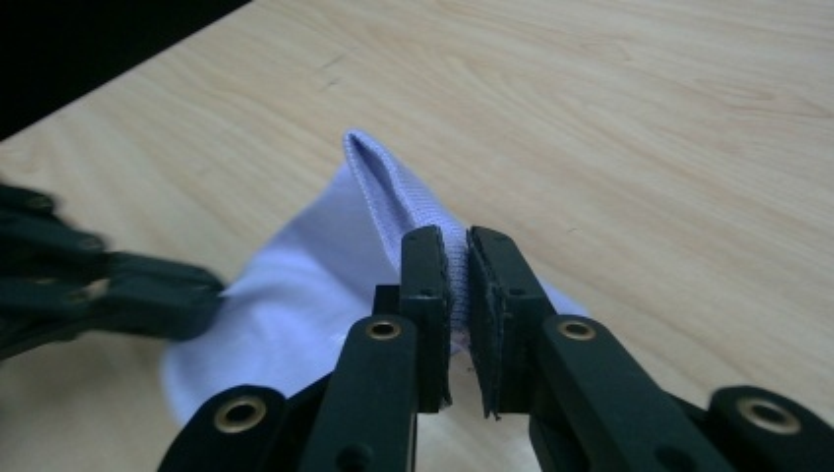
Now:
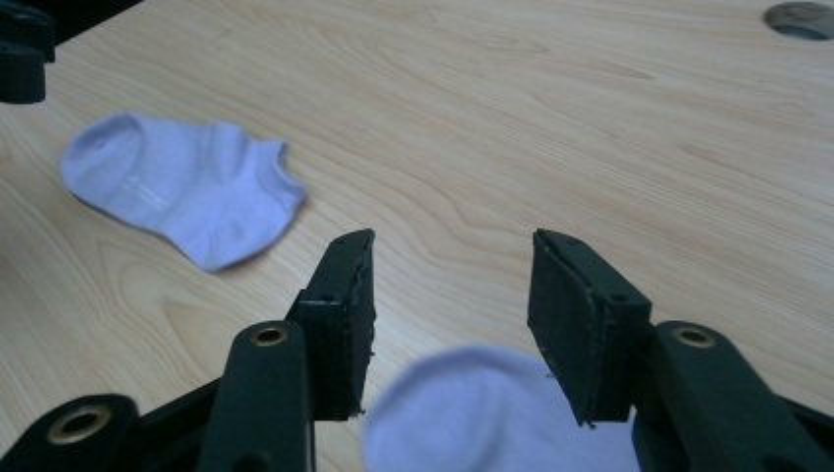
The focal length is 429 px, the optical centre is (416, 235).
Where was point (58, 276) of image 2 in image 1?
[137, 448]
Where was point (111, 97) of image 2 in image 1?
[198, 144]
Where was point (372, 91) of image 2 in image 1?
[566, 165]
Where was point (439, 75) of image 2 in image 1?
[665, 147]
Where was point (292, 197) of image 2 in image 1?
hidden
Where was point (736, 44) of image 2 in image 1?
out of view
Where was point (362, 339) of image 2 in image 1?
on the gripper
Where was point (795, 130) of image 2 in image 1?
out of view
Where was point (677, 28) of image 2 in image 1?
out of view
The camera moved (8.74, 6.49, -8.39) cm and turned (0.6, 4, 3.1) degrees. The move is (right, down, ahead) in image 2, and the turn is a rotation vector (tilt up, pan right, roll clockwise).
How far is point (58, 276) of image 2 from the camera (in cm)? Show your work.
Match in image 1: (137, 448)
Lens distortion: small
Corrected for the turn = (137, 448) rotated by (-0.6, -4, -3.1) degrees = (104, 481)
Parallax in y = 481 − 276 = 205 px
Pixels from centre = 481 − 235 = 246 px
Depth = (focal length × move down − pixels from centre × move ahead) ÷ parallax = (429 × 6.49 − 246 × (-8.39)) ÷ 205 = (2784.21 − (-2063.94)) ÷ 205 = 4848.15 ÷ 205 = 23.6 cm
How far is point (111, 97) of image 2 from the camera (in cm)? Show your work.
Match in image 1: (198, 144)
Lens distortion: small
Corrected for the turn = (198, 144) rotated by (-0.6, -4, -3.1) degrees = (155, 158)
Parallax in y = 158 − 97 = 61 px
Pixels from centre = 158 − 235 = -77 px
Depth = (focal length × move down − pixels from centre × move ahead) ÷ parallax = (429 × 6.49 − (-77) × (-8.39)) ÷ 61 = (2784.21 − 646.03) ÷ 61 = 2138.18 ÷ 61 = 35.1 cm
